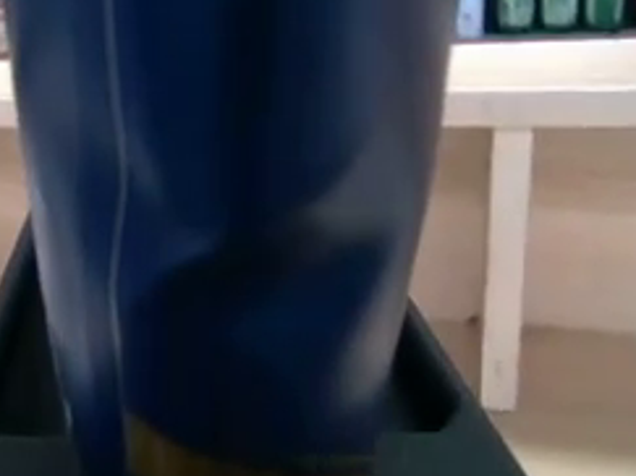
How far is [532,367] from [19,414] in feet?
1.558

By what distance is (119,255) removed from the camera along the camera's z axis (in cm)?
5.5

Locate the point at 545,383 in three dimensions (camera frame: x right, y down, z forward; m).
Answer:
(0.121, 0.080, 0.514)

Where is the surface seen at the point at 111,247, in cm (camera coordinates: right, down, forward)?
(-1.3, 0.1, 5.5)

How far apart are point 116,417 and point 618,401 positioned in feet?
1.552

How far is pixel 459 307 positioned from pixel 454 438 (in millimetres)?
500

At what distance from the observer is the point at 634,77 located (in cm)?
44.7

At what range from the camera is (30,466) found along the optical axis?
0.240ft

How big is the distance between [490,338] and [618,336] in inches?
4.29

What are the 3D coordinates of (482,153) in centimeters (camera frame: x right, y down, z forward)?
(9.0, -4.8, 51.8)

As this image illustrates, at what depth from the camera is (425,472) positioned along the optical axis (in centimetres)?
7.9

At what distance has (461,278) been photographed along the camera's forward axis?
56.9 centimetres

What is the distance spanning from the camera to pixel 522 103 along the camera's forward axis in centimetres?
43.4

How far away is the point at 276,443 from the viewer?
62mm

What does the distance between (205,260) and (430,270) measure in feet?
1.725

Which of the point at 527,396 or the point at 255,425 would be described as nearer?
the point at 255,425

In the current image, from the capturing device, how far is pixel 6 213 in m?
0.627

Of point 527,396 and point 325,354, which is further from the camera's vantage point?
point 527,396

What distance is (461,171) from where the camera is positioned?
529mm

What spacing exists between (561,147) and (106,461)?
1.567 feet
